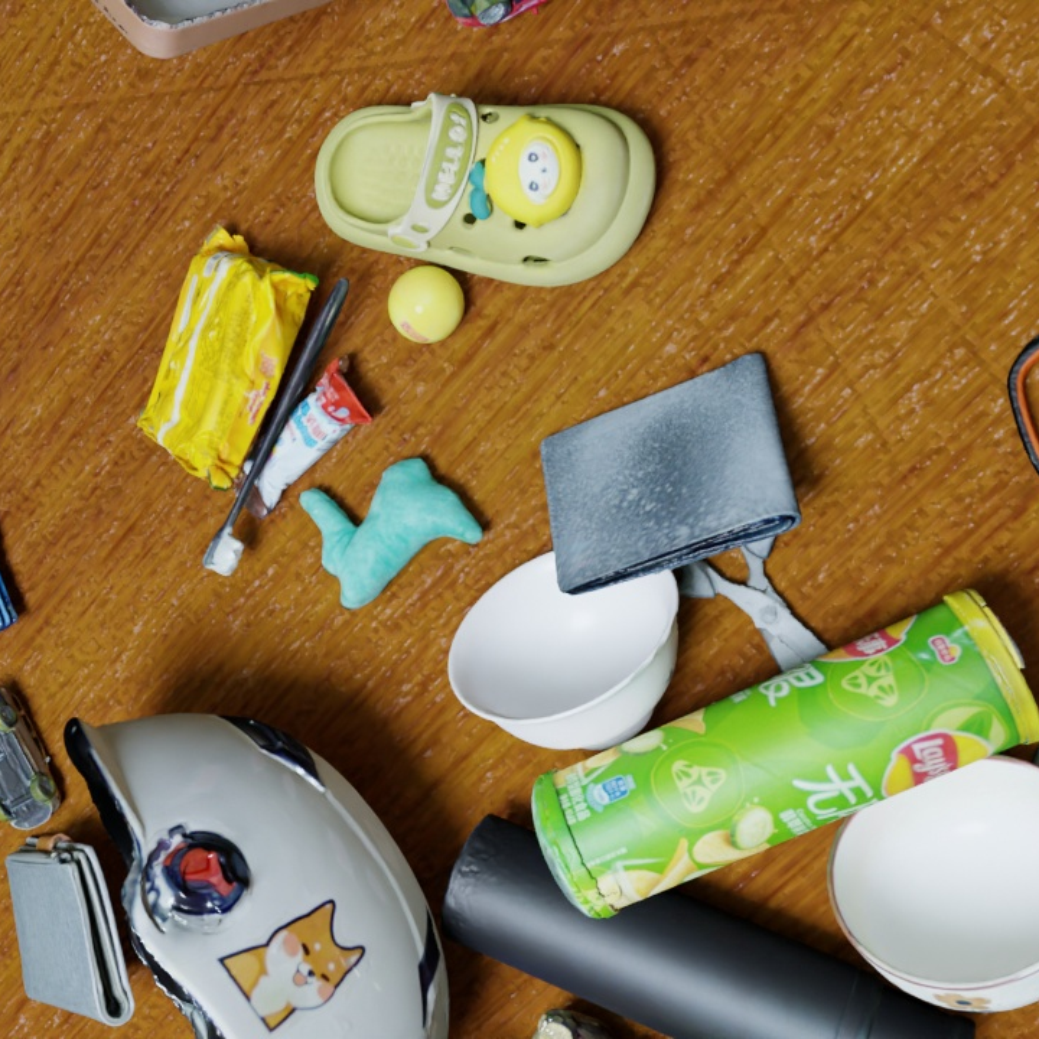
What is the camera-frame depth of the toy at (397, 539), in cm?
72.4
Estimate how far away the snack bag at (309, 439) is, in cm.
74.5
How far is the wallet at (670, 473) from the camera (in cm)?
64.0
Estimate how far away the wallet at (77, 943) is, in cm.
79.7
